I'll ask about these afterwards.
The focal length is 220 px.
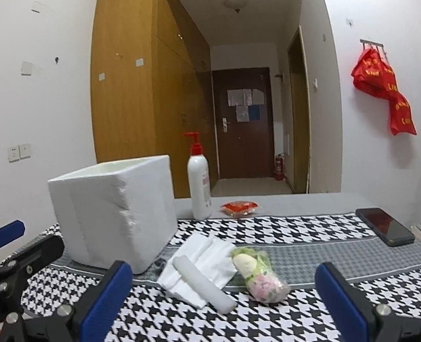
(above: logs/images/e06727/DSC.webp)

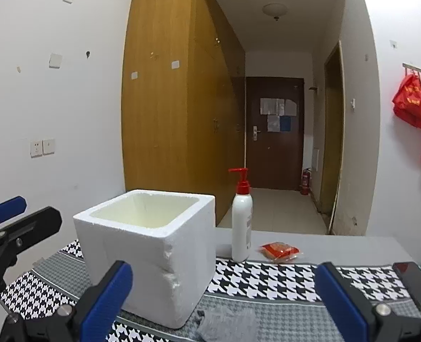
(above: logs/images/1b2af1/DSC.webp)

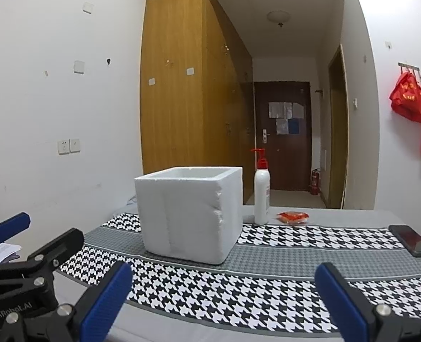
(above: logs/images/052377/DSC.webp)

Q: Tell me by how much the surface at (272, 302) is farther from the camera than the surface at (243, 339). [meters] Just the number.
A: 0.060
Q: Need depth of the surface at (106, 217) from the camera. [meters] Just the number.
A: 1.431
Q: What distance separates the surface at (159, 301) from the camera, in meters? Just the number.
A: 0.280
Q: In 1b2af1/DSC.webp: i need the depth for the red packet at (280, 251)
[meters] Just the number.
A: 0.433
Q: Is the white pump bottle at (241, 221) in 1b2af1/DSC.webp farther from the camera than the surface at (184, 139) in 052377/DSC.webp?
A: No
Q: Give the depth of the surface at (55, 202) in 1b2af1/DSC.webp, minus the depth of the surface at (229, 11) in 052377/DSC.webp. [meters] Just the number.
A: -1.067
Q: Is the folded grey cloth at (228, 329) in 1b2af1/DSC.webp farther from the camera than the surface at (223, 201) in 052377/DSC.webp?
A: No
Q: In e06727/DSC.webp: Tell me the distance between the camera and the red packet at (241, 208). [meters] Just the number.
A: 0.488
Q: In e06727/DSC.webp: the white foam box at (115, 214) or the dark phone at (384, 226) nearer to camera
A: white foam box
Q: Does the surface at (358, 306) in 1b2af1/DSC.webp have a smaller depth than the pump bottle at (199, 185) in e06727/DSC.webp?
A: Yes
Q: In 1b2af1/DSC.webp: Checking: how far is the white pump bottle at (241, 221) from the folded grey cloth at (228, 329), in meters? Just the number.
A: 0.219
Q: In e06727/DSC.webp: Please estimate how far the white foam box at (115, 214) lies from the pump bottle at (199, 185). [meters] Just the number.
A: 0.228
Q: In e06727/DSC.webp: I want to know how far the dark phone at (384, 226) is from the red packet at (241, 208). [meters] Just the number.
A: 0.321
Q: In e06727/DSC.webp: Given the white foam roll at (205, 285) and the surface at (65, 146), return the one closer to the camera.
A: white foam roll at (205, 285)
